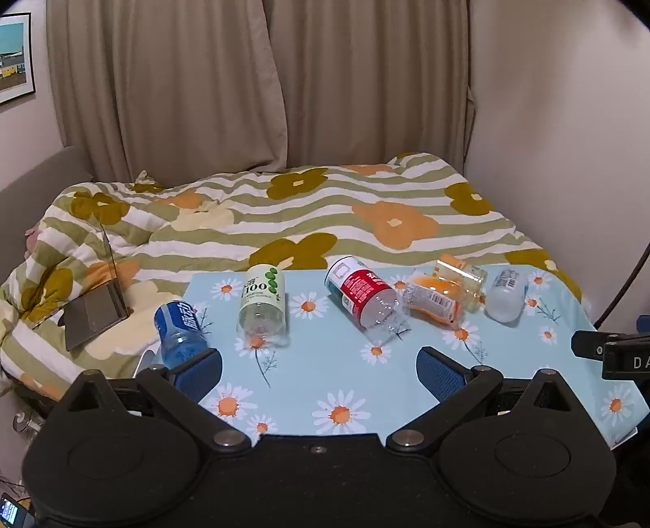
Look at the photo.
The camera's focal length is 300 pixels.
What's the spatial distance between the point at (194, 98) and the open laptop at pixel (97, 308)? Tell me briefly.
Going straight from the point at (194, 98) to the open laptop at pixel (97, 308) covers 105.7 centimeters.
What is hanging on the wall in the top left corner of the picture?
It is a framed picture.
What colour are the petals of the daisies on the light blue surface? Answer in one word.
White
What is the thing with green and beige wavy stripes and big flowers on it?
It is a bed cover.
